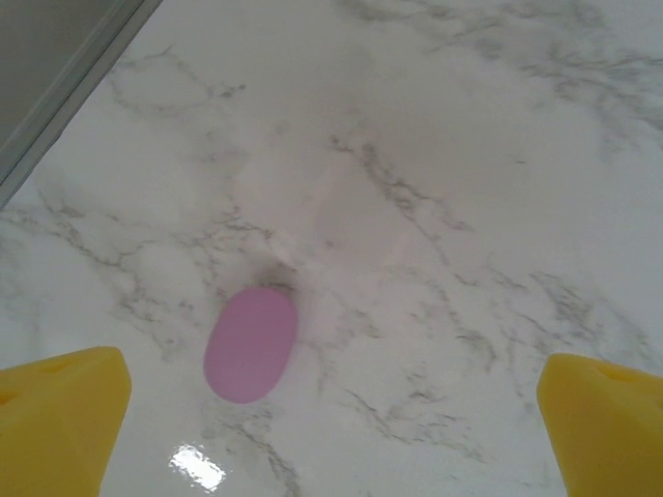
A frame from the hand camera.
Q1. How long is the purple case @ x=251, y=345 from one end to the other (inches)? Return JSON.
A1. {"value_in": 2.4}

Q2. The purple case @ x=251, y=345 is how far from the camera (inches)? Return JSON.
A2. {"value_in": 7.9}

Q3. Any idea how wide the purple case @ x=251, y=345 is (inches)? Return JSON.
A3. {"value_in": 1.6}

